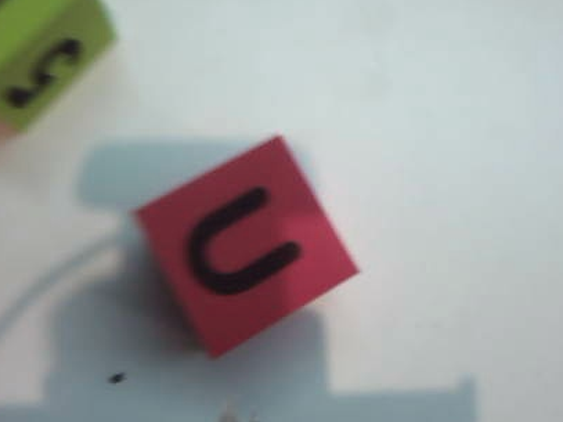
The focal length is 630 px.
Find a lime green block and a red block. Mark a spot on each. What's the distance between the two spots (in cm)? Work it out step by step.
Lime green block: at (6, 14), depth ≈ 19.2 cm
Red block: at (248, 249), depth ≈ 18.8 cm
Difference across the image ≈ 10.2 cm
Depth difference = 19.2 - 18.8 = 0.4 cm
Total distance = √(difference across the image² + depth difference²) = √(10.2² + 0.4²) = 10.2 cm
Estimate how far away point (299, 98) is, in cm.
25.1
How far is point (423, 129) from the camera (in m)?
0.255
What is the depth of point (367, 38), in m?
0.260
